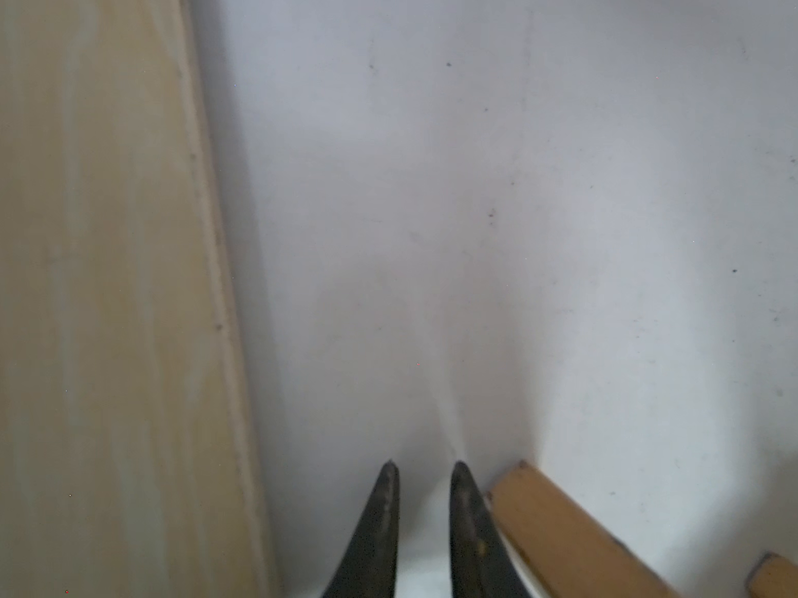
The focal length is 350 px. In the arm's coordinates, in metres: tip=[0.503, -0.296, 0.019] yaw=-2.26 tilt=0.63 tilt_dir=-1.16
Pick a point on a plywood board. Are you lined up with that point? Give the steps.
Plywood board: at (96, 492)
Where the gripper would land if it went straight down: (417, 473)
Error right in the picture ≈ -0.074 m
Error up in the picture ≈ 0.006 m, ignoring height (the point only appears below the landing spot because of the viewpoint)
Picture right, in the arm's axes = (cos(yaw), sin(yaw)) = (cos(-2.26), sin(-2.26)) = (-0.636, -0.772)
Picture up, in the arm's axes = (-sin(yaw), cos(yaw)) = (0.772, -0.636)
Move = error right × picture right + error up × picture up = -0.074 × (-0.636, -0.772) + 0.006 × (0.772, -0.636) = (0.052, 0.053) m
New position = tip + move = (0.503, -0.296) + (0.052, 0.053) = (0.555, -0.243) m
Length of the move = √(0.052² + 0.053²) = 0.074 m
Lined up (within 0.02 m)? 0.074 ≥ 0.02, so no
